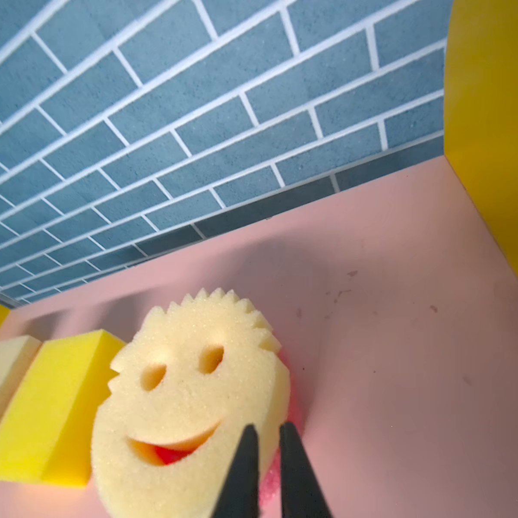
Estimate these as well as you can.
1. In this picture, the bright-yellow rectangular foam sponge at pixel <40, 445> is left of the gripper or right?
left
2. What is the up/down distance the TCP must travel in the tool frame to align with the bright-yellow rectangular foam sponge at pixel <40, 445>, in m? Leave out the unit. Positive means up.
-0.08
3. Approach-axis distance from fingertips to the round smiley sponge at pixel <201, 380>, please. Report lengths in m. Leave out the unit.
0.03
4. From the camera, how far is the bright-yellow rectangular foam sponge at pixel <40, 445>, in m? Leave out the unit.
0.17
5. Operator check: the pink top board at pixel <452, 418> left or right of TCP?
right
